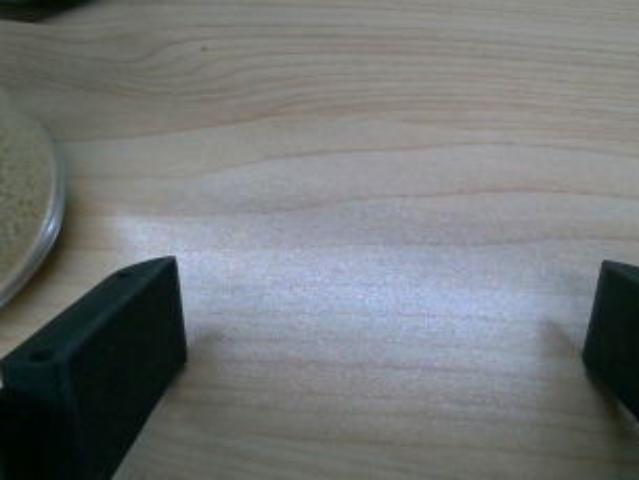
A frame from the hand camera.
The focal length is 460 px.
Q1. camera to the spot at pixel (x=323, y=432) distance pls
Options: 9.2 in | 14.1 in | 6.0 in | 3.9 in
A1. 3.9 in

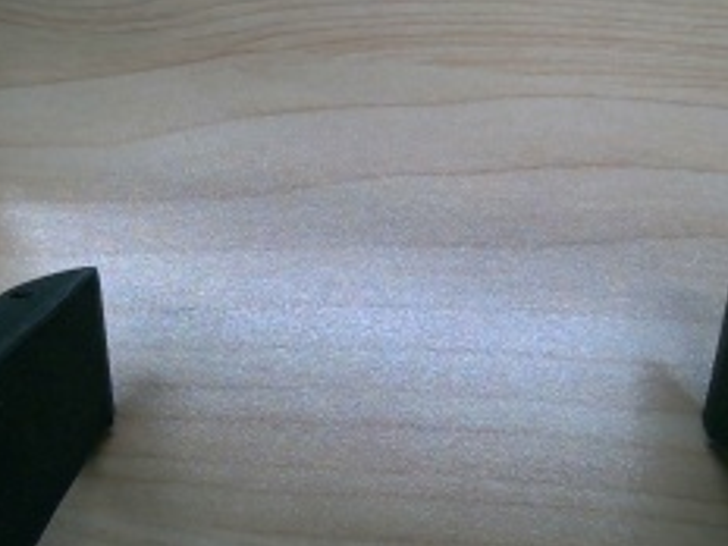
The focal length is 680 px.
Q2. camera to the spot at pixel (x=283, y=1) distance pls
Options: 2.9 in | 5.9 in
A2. 5.9 in

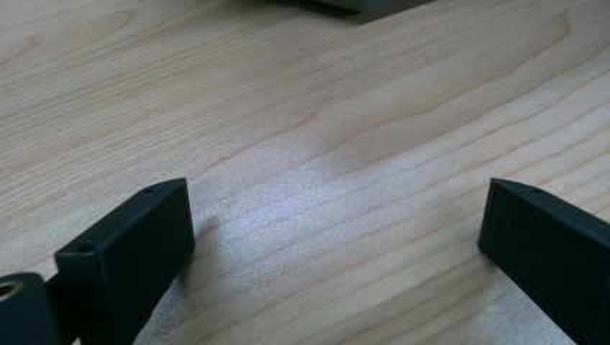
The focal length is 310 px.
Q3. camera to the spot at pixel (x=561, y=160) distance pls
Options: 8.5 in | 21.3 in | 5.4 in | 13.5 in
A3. 5.4 in

